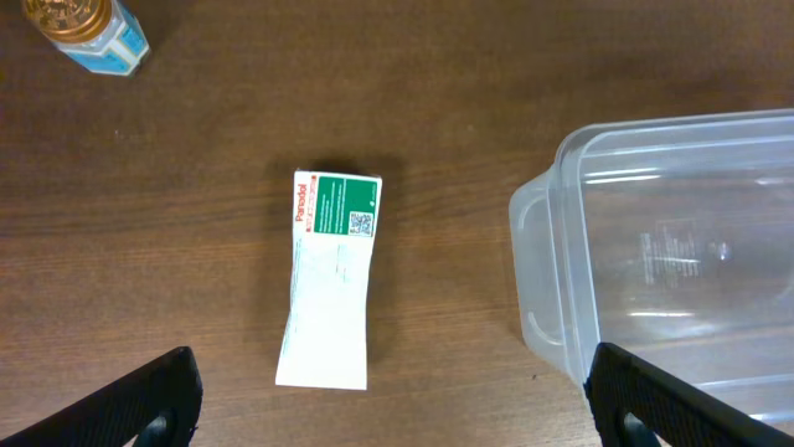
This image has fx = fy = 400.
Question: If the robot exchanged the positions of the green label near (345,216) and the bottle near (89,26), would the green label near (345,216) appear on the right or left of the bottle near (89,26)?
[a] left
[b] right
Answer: a

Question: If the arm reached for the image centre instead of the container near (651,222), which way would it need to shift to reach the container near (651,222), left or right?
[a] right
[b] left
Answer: a

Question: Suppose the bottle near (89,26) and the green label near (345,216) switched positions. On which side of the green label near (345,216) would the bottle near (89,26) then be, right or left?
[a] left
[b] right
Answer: b

